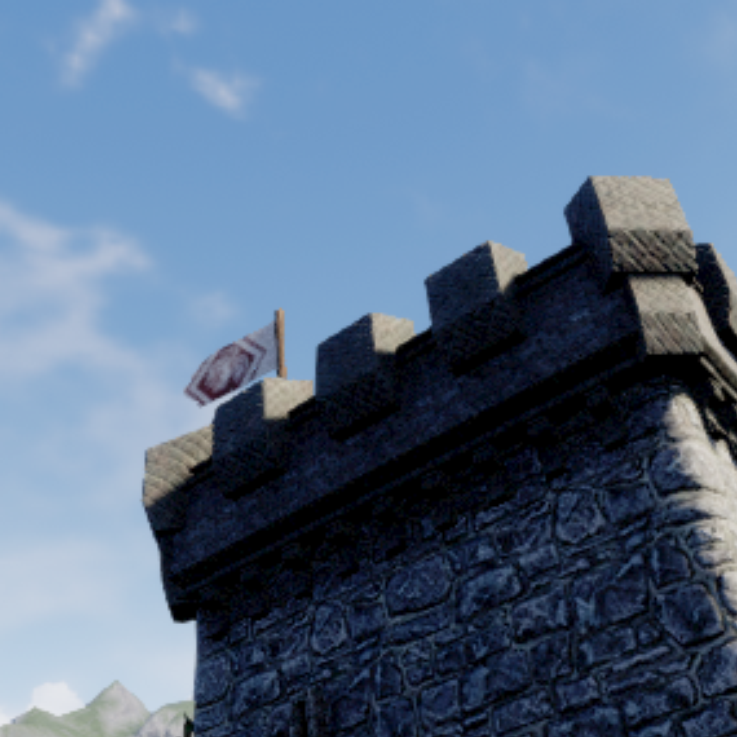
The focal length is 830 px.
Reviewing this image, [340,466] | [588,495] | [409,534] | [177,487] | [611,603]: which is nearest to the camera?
[611,603]

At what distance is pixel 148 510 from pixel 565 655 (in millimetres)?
8985

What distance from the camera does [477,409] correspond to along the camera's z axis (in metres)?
12.6

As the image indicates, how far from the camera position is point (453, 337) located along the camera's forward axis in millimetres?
13003

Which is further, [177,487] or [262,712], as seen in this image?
[177,487]

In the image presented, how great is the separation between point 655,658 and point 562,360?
4.36 meters

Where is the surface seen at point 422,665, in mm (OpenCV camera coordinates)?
(825, 4351, 11964)

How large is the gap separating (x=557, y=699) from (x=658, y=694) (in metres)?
1.41

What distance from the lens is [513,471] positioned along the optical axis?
12.3 meters

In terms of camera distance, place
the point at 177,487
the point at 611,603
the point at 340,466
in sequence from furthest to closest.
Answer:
the point at 177,487 > the point at 340,466 > the point at 611,603

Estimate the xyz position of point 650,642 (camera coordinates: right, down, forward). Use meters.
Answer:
(3.48, 3.45, 9.70)

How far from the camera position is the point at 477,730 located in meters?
10.9

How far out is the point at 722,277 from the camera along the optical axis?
13.1 metres

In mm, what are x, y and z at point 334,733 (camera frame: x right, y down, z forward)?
(-430, 5485, 12584)

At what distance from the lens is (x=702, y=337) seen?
37.1 feet

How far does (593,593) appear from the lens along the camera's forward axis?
34.5ft

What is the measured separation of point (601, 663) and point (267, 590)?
259 inches

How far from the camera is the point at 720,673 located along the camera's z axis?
8961 mm

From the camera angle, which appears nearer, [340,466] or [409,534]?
[409,534]

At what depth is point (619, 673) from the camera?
32.3 feet

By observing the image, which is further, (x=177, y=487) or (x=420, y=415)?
(x=177, y=487)

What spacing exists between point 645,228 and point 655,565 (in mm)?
4848

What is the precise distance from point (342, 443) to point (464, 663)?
4420mm
